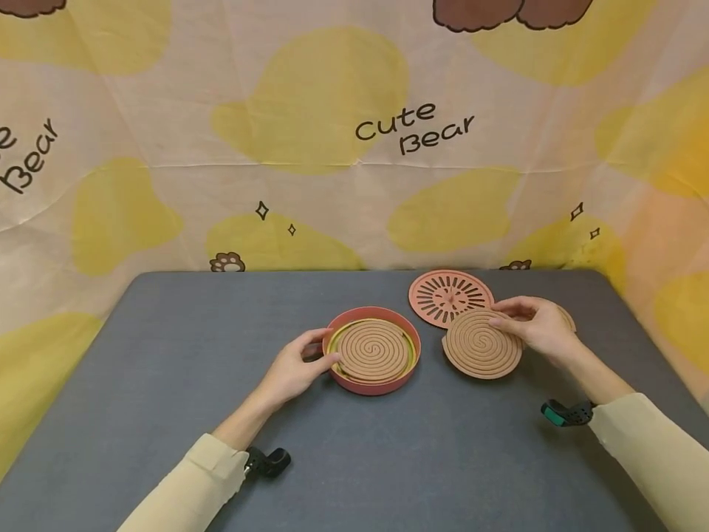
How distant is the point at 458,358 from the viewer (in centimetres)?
56.3

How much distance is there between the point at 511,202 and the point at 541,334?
280 mm

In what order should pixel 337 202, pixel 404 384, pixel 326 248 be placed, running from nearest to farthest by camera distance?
1. pixel 404 384
2. pixel 337 202
3. pixel 326 248

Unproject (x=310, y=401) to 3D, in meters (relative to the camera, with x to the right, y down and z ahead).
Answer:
(-0.070, 0.237, 0.553)

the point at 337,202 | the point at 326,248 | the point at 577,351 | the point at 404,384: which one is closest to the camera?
the point at 577,351

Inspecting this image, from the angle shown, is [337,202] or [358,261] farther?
[358,261]

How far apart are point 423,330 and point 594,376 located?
271mm

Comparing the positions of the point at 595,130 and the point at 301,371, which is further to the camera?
the point at 595,130

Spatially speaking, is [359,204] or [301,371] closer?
[301,371]

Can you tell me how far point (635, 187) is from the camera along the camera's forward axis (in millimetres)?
616

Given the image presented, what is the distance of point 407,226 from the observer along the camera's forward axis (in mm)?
699

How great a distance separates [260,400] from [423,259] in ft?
1.509

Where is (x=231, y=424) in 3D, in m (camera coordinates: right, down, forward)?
(-0.153, 0.219, 0.434)

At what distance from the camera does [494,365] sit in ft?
1.767

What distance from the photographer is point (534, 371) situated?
0.570 meters

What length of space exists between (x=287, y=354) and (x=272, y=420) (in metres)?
0.117

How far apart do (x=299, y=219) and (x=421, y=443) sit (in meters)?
0.471

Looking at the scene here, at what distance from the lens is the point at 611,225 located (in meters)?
0.678

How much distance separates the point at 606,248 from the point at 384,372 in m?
0.559

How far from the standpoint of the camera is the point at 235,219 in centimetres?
68.0

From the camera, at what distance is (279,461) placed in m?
0.452

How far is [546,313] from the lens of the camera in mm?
499

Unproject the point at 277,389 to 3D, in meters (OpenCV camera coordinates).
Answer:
(-0.103, 0.184, 0.467)
